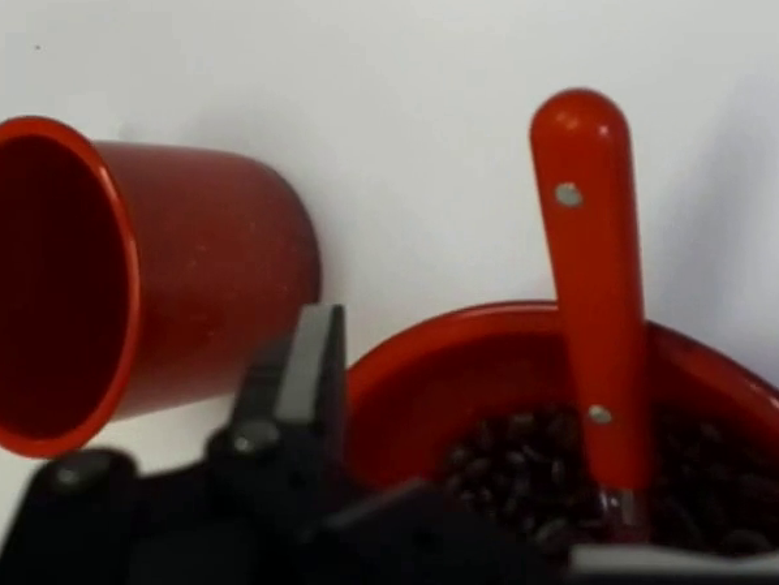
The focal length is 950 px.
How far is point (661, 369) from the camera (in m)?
0.22
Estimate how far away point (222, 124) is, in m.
0.33
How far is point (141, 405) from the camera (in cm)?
25.6
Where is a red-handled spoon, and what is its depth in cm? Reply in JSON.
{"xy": [599, 283], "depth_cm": 18.4}
